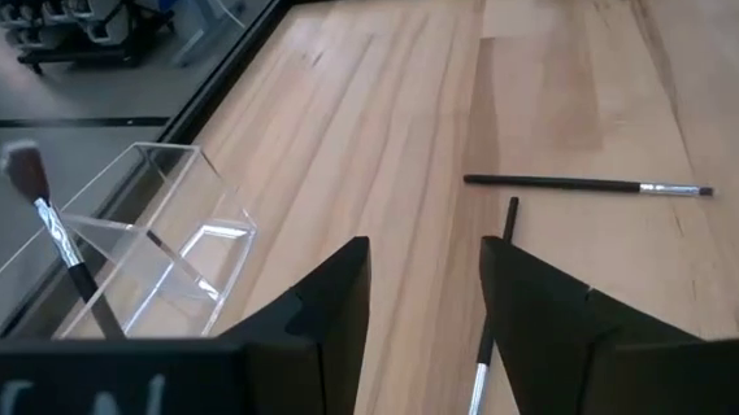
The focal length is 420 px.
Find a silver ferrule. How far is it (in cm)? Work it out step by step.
Pixel: (47, 213)
Edges: (40, 199), (75, 265)
Apparent size = sqrt((75 - 40)^2 + (265 - 199)^2) = 75 px
Actual size ≈ 3.9 cm
Distance = focal length * actual size / apparent size = 420 * 3.9 / 75 = 21.8 cm
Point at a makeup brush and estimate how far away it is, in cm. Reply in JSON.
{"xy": [21, 164], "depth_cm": 21.3}
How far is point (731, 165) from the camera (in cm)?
24.8
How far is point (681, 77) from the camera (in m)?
0.31
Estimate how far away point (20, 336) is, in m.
0.26
